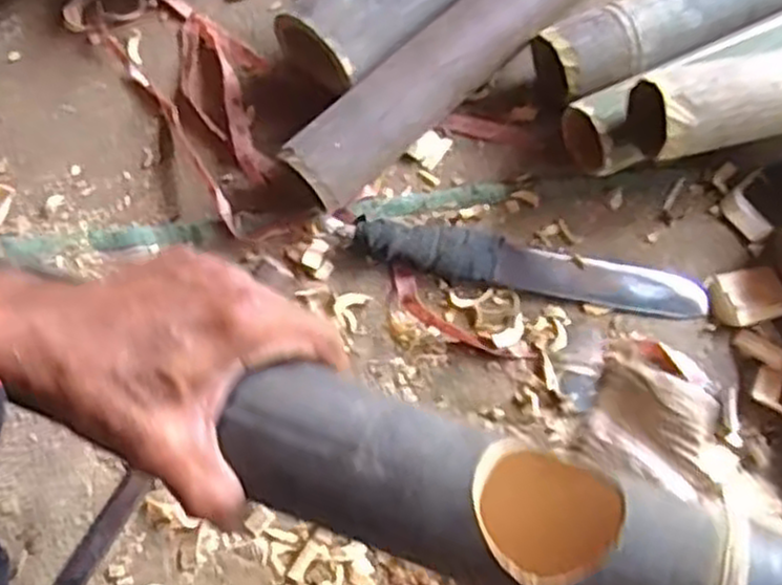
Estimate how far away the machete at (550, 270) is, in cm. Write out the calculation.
Opposite edges: (351, 240), (709, 300)
Physical size ≈ 25.8 cm
Size in pixels = √((709 - 351)² + (300 - 240)²) = 363 px
Focal length ≈ 820 px
Distance = focal length · physical size / size in pixels = 820 · 25.8 / 363 = 58.3 cm
